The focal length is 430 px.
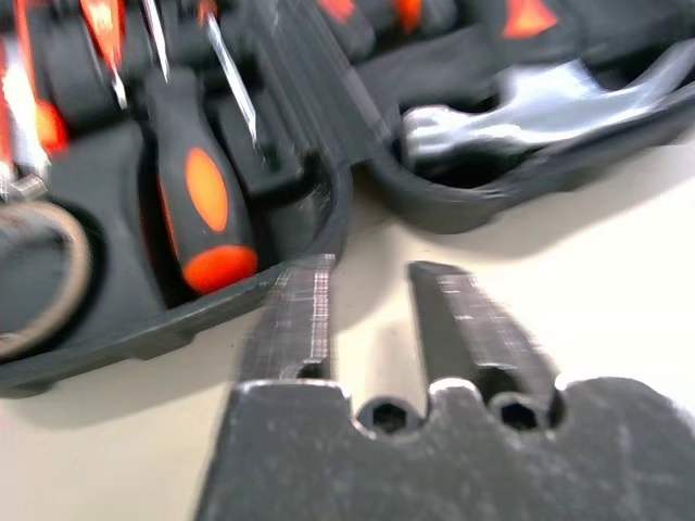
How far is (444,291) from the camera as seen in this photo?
0.084 meters

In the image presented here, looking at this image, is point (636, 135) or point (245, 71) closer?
point (636, 135)

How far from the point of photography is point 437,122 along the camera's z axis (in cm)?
14.6

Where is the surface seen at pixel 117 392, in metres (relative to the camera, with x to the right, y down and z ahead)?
(-0.069, 0.042, 0.131)

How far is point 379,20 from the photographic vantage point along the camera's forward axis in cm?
17.1

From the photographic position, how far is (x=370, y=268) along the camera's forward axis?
0.459 ft

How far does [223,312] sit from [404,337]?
0.055 metres

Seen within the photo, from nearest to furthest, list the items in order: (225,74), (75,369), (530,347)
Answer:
(530,347)
(75,369)
(225,74)

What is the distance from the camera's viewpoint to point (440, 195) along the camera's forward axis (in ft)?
0.434

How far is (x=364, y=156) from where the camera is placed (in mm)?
142

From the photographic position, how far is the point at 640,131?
136 millimetres

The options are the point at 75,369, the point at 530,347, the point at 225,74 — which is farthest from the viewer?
the point at 225,74

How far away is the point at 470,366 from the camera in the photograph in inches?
2.68

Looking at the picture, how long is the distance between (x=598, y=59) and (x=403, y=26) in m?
0.073

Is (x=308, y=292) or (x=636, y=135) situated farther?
(x=636, y=135)

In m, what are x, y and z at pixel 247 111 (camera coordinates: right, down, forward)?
(-0.035, -0.055, 0.161)

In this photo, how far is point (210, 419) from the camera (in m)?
0.124

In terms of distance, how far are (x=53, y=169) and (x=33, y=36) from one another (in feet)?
0.234

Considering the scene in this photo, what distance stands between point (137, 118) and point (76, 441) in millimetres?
119

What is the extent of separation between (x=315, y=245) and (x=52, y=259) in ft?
0.299

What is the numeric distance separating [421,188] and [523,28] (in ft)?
0.254

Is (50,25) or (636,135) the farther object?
(50,25)

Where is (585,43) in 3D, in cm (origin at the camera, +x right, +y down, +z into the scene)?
(8.7, -7.6, 15.2)
